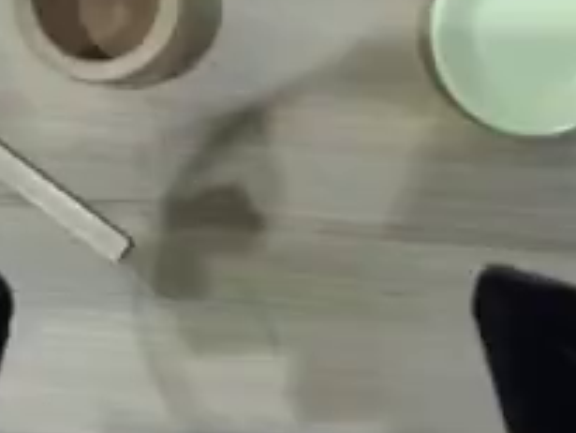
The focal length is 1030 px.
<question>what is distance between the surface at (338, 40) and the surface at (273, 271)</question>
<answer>It's about 95 mm.</answer>
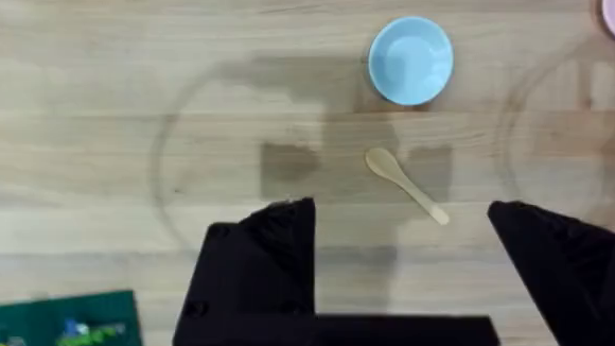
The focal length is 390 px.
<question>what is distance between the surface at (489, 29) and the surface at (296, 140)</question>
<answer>It's about 212 mm.</answer>
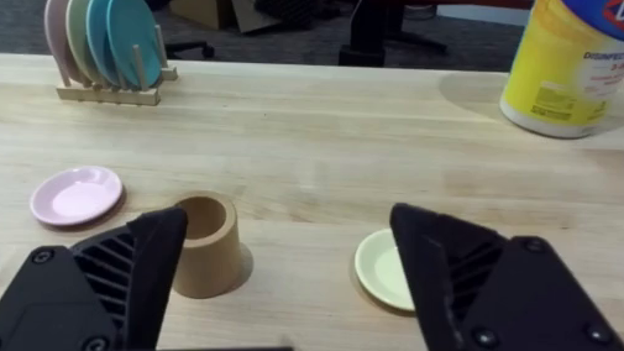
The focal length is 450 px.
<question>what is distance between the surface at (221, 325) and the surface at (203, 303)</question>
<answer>It's about 24 mm.</answer>
